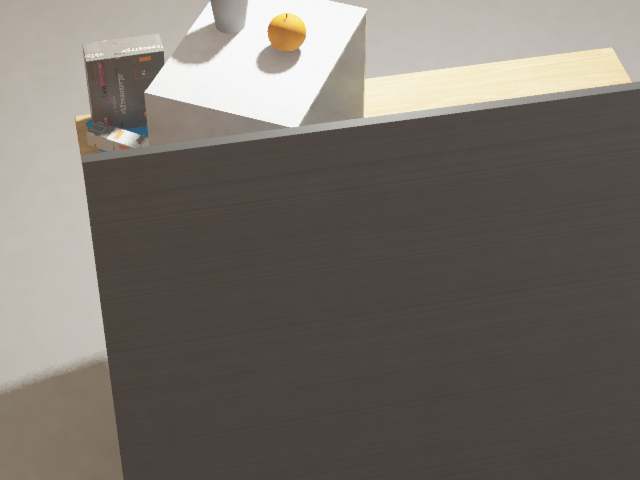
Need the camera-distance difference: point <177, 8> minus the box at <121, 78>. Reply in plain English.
The camera's distance to point <177, 8> is greater than its distance to the box at <121, 78> by 5.5 ft.

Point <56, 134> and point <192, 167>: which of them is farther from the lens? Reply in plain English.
Out of point <56, 134> and point <192, 167>, the one further from the camera is point <56, 134>.

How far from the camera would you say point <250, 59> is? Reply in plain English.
Measured from the camera, point <250, 59> is 10.4 ft away.

